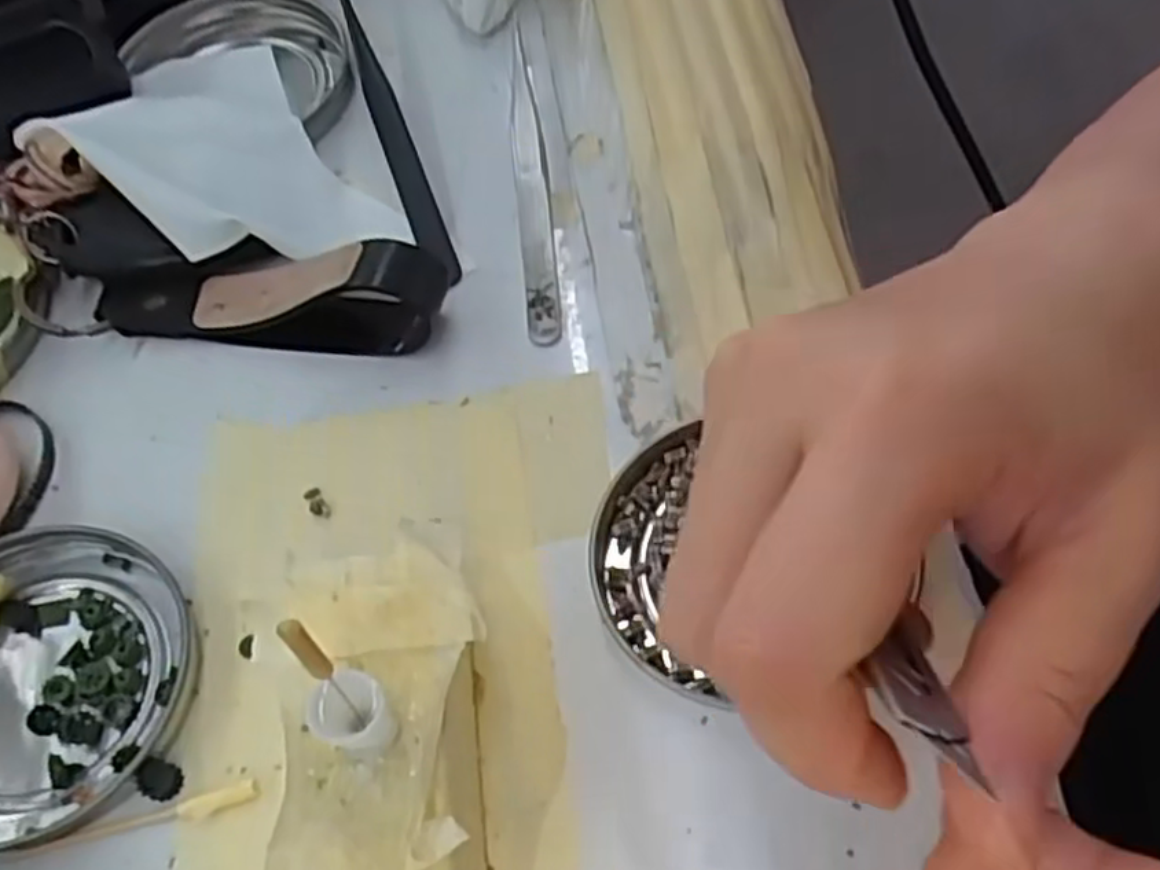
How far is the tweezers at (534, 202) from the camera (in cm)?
29.1
